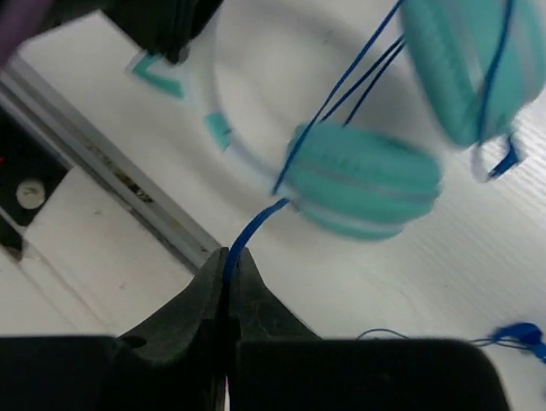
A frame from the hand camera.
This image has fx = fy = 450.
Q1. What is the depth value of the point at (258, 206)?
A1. 36.7 cm

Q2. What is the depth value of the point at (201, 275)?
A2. 11.3 cm

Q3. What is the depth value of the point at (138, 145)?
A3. 39.0 cm

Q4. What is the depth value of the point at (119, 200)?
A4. 39.3 cm

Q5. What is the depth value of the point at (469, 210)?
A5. 33.5 cm

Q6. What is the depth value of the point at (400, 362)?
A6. 3.3 cm

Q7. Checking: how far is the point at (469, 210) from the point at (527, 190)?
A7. 4.2 cm

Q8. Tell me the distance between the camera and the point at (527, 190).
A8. 32.8 cm

